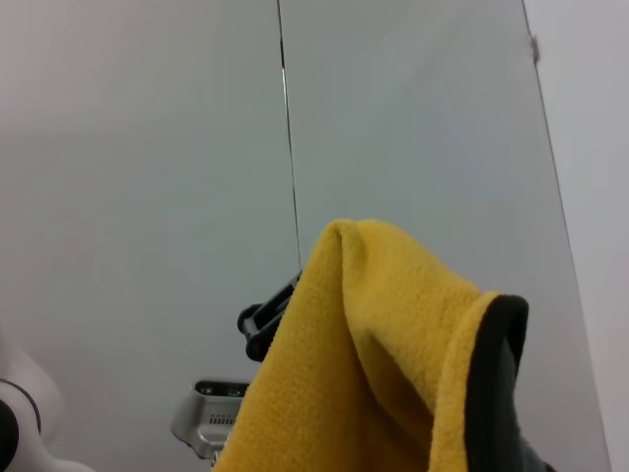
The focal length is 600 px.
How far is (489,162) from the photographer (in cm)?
86.1

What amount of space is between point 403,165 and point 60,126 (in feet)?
1.486

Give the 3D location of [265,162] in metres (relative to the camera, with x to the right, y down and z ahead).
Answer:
(-0.065, -0.099, 0.810)

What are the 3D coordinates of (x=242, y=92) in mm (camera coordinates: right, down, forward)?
(-99, -198, 837)

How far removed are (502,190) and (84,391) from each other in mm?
600

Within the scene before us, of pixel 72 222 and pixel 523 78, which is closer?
pixel 72 222

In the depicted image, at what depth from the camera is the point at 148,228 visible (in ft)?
2.490

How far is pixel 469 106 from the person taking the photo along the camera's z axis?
0.883 metres

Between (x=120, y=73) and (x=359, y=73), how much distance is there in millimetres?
329

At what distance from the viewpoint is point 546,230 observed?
0.842 meters

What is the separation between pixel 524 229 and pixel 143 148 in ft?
1.728

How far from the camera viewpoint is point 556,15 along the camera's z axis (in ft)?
2.887

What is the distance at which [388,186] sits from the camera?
0.826m

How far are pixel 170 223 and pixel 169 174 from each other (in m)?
0.067

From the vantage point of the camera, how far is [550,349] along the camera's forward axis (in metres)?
0.793

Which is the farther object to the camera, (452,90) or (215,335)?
(452,90)

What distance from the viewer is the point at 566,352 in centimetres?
79.5

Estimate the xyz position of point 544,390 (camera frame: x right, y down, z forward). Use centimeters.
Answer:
(29.5, 19.8, 77.6)

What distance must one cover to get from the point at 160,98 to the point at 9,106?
0.610 feet

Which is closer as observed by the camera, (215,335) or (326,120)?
(215,335)

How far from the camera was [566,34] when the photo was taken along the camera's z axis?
856mm
